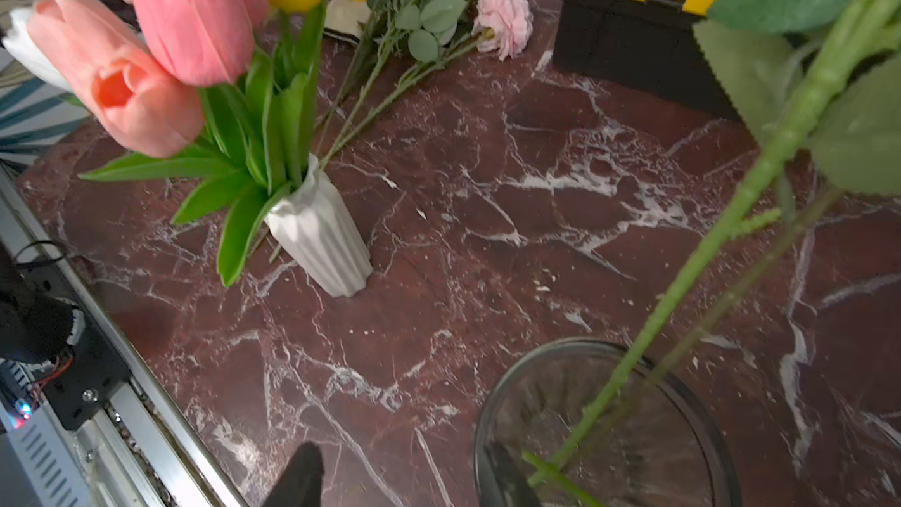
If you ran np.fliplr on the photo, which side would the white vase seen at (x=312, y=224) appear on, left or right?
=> right
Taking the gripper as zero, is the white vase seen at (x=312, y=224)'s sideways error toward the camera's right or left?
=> left
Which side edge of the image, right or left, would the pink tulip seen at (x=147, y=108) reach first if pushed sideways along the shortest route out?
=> left
